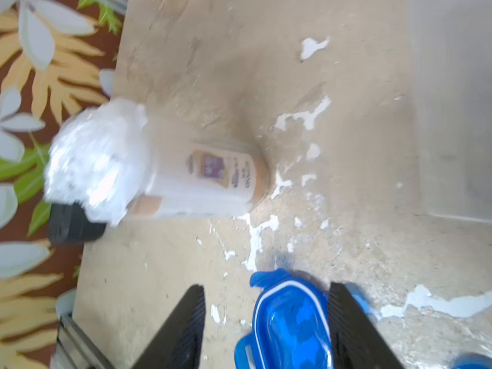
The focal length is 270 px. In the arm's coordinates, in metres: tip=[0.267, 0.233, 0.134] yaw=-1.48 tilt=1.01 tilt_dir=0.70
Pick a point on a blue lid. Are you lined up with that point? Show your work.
Blue lid: pixel (291, 334)
Spot straight below the gripper: (388, 269)
Error right in the picture ≈ -0.085 m
Error up in the picture ≈ -0.053 m
Picture right, in the arm's axes = (cos(yaw), sin(yaw)) = (cos(-1.48), sin(-1.48)) = (0.091, -0.996)
Picture up, in the arm's axes = (-sin(yaw), cos(yaw)) = (0.996, 0.091)
Move = error right × picture right + error up × picture up = -0.085 × (0.091, -0.996) + (-0.053) × (0.996, 0.091) = (-0.061, 0.080) m
Goal = tip + move = (0.267, 0.233) + (-0.061, 0.080) = (0.206, 0.313) m
Distance to move = √((-0.061)² + 0.080²) = 0.101 m
Lined up (within 0.02 m)? 0.101 ≥ 0.02, so no
